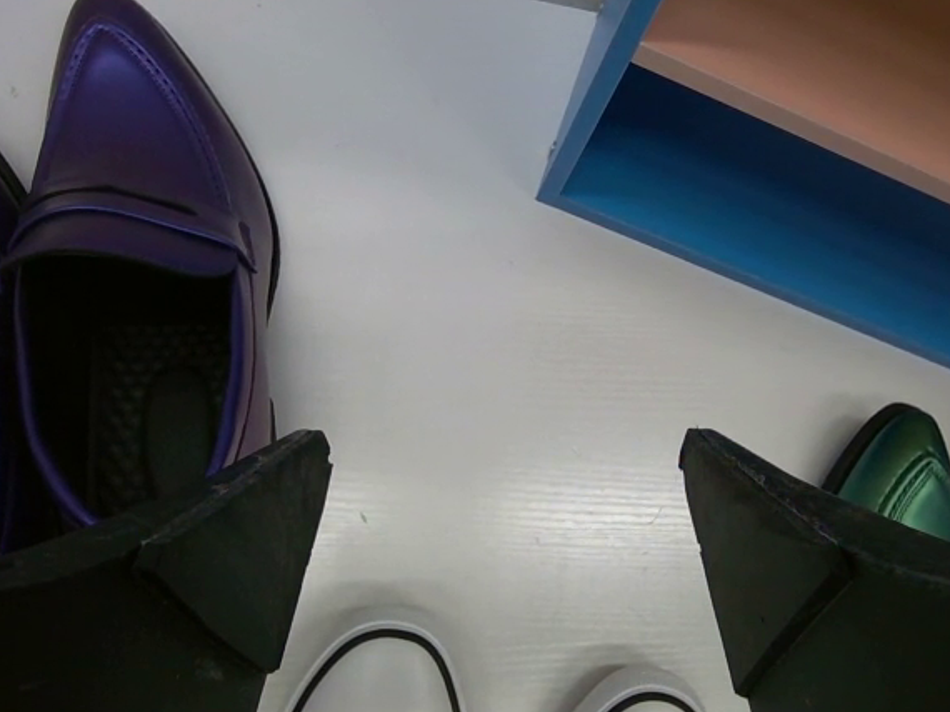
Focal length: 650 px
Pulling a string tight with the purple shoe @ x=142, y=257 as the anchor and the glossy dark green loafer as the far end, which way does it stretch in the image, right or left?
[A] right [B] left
[A] right
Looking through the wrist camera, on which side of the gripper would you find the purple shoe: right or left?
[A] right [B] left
[B] left
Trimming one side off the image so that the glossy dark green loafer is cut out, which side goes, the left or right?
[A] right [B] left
[A] right
